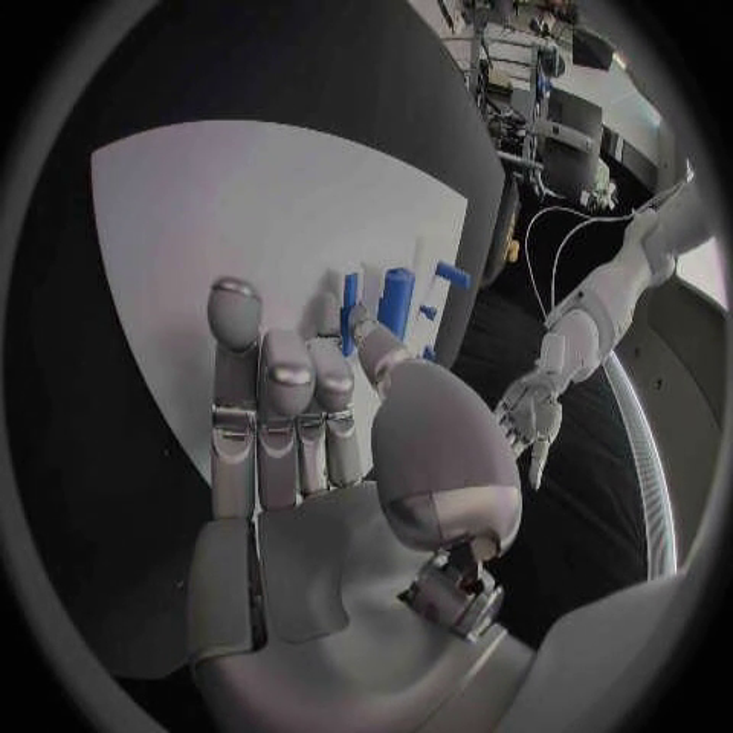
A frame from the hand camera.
the cylinder seen at column 397, row 298 minus point column 274, row 219 depth:
6 cm
point column 422, row 295 minus point column 359, row 187 depth:
12 cm
point column 501, row 220 minus point column 362, row 293 depth:
86 cm
